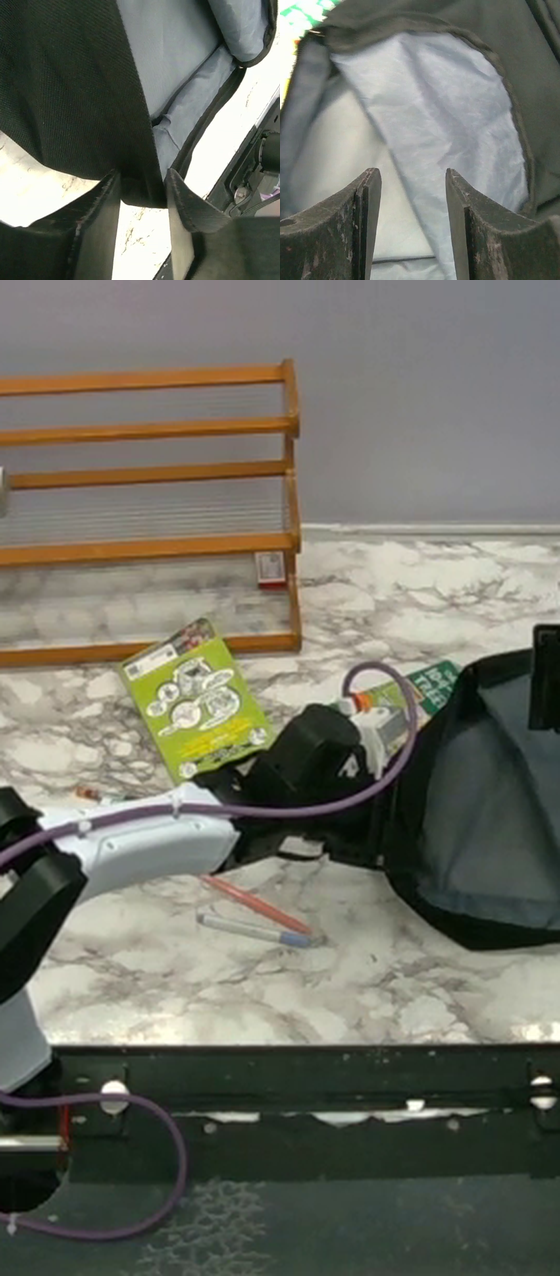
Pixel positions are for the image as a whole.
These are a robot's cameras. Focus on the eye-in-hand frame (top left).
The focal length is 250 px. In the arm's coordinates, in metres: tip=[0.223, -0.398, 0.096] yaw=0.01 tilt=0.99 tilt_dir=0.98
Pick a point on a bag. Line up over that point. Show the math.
Bag: pixel (40, 87)
Going straight down, the gripper lands at: (83, 157)
Offset right in the picture ~ -0.051 m
Offset up in the picture ~ 0.050 m
Picture right, in the arm's axes = (cos(yaw), sin(yaw)) = (cos(0.01), sin(0.01)) = (1.000, 0.010)
Picture up, in the arm's axes = (-sin(yaw), cos(yaw)) = (-0.010, 1.000)
Move = offset right * picture right + offset up * picture up = -0.051 * (1.000, 0.010) + 0.050 * (-0.010, 1.000) = (-0.051, 0.049) m
New position = tip + move = (0.223, -0.398) + (-0.051, 0.049) = (0.172, -0.349) m
Length of the move = sqrt((-0.051)**2 + 0.049**2) = 0.071 m
Lined up before the move (within 0.02 m)? 0.071 >= 0.02, so no
